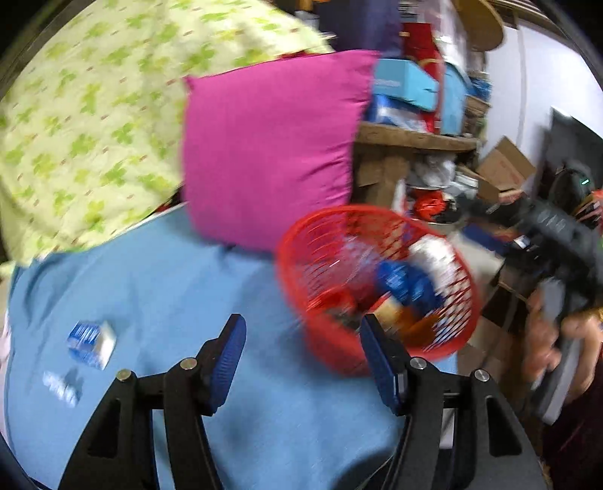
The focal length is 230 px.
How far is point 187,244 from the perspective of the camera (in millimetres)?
496

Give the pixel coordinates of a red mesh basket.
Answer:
[331, 339]

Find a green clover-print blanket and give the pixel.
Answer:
(93, 112)

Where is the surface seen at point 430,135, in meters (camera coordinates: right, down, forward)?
(0.376, -0.359, 0.527)

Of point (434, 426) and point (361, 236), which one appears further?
point (361, 236)

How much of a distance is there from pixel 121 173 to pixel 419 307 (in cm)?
96.5

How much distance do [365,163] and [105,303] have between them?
628mm

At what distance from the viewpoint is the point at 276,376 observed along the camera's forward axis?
0.265 metres

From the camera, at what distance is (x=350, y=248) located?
0.331 meters

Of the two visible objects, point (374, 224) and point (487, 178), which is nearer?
point (374, 224)

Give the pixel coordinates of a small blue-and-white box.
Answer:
(92, 343)

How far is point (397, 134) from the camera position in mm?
422

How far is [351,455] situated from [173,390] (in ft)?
0.803

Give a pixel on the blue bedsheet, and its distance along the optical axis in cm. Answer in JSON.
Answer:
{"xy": [169, 282], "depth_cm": 38.1}

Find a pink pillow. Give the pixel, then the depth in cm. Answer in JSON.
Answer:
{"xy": [271, 150], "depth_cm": 30.1}

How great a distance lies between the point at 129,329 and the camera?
29.0cm

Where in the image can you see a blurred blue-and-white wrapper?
(60, 388)

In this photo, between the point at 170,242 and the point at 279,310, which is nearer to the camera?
the point at 279,310

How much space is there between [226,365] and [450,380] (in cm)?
9.0

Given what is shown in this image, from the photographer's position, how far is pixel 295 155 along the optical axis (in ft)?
0.968

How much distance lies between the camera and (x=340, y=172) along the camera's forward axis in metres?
0.315

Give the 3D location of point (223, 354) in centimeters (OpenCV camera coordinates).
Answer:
(-3.2, 3.9, 8.5)

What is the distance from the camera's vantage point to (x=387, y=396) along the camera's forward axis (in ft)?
0.227
